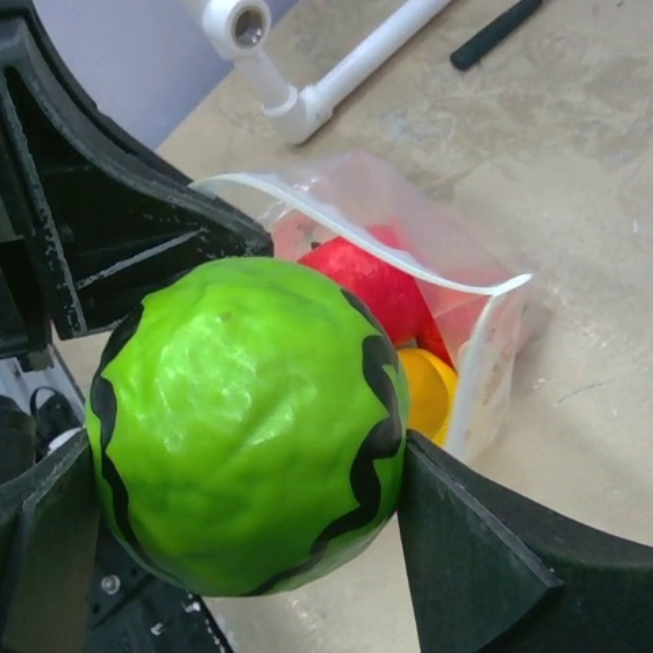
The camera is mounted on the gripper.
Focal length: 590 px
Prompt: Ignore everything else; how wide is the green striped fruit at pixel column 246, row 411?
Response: About 2.5 inches

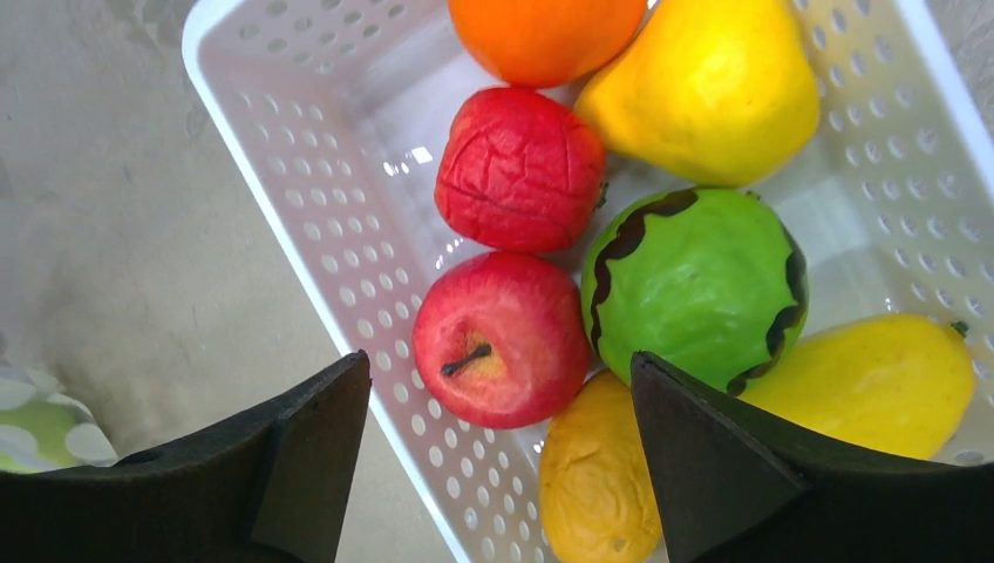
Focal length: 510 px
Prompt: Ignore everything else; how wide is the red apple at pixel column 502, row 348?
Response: About 2.7 inches

